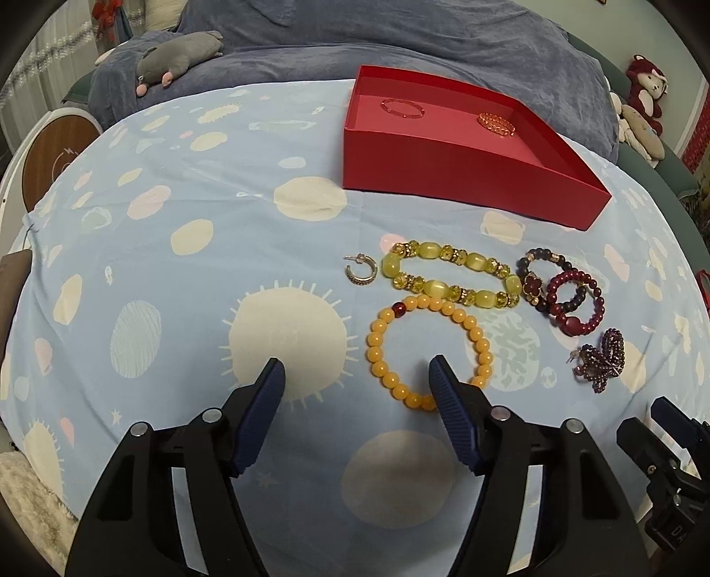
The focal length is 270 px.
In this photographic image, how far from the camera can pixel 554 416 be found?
11.1 cm

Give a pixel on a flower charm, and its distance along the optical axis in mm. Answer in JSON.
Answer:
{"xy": [532, 286], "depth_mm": 145}

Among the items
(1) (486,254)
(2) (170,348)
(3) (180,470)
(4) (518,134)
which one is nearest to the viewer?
(3) (180,470)

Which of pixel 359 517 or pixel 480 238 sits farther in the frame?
pixel 480 238

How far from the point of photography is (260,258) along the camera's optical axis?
0.155 meters

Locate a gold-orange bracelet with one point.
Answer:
(496, 123)

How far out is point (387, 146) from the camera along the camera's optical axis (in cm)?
15.7

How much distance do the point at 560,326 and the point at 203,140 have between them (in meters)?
0.371

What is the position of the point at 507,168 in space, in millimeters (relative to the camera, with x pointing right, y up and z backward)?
(107, 85, -158)

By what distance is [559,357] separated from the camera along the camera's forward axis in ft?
0.427

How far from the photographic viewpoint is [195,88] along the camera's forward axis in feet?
2.005

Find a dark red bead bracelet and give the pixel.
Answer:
(577,304)

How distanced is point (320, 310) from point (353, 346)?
0.026 meters

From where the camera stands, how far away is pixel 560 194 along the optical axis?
16.6cm

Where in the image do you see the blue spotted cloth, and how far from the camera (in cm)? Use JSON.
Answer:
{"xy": [178, 275], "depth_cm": 14.4}

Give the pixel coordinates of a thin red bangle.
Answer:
(402,108)

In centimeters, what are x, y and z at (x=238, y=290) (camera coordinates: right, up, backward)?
(-6.5, -0.1, -14.2)

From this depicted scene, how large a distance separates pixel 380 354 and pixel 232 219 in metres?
0.132

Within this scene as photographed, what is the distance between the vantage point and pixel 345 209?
0.180 metres

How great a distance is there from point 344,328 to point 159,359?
0.103 metres

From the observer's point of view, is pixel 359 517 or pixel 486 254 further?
pixel 486 254

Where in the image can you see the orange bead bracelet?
(426, 351)

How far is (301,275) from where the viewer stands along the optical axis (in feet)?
0.490
